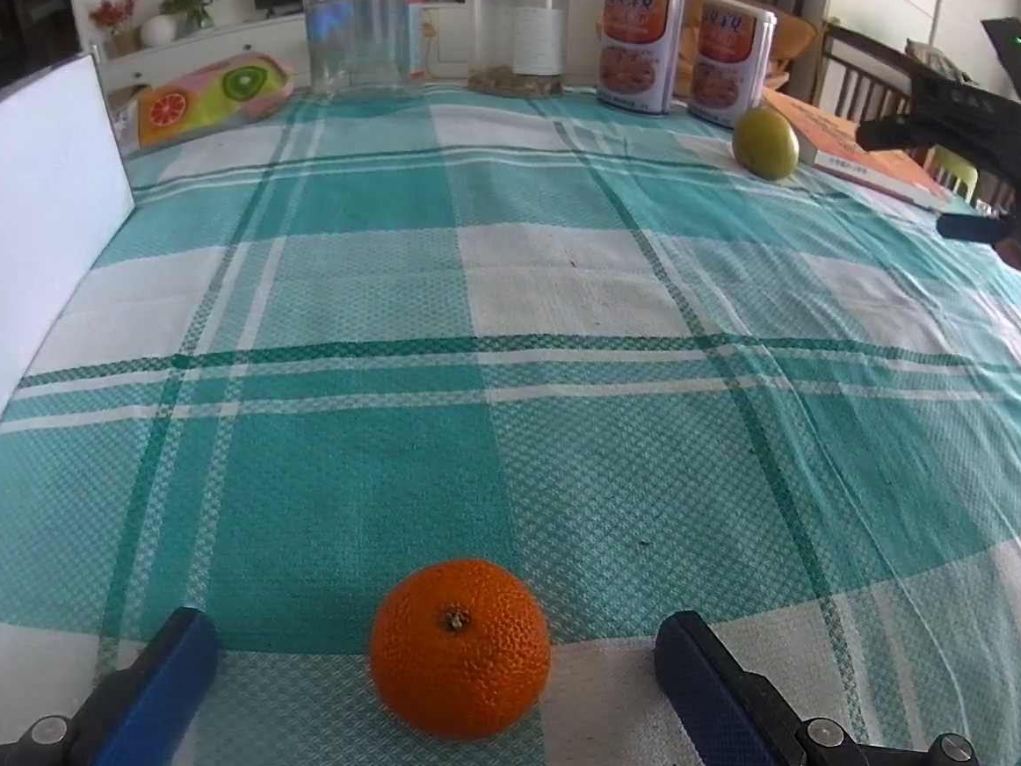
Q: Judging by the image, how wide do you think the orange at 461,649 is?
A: 3.3 cm
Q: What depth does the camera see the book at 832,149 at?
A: 30.0 cm
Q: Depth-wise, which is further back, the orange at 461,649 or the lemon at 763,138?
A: the lemon
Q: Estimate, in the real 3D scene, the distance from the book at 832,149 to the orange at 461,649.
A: 48.5 cm
